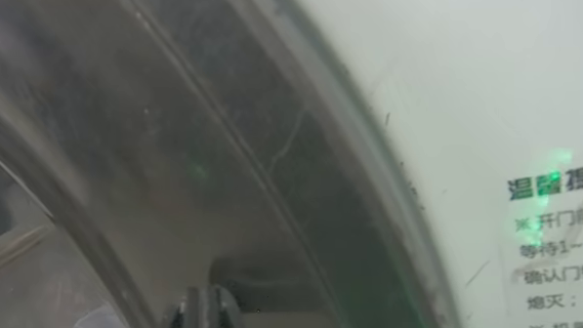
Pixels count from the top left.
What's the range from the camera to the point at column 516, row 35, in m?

Somewhere near 0.091 metres.

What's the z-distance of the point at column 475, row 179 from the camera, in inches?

It's about 3.8 inches away.

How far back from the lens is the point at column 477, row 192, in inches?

3.9 inches, roughly.

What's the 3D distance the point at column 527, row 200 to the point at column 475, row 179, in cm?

Best guess: 0.9 centimetres.

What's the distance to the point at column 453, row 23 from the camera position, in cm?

I'd say 9.2 centimetres.

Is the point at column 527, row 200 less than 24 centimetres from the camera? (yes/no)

yes

